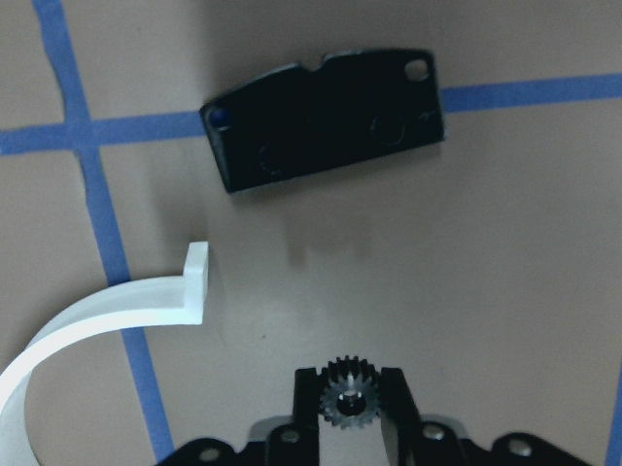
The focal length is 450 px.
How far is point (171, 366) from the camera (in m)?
0.207
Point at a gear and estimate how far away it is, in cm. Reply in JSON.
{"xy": [348, 400], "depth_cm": 13.8}
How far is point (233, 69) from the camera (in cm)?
16.9
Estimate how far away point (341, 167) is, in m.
0.175
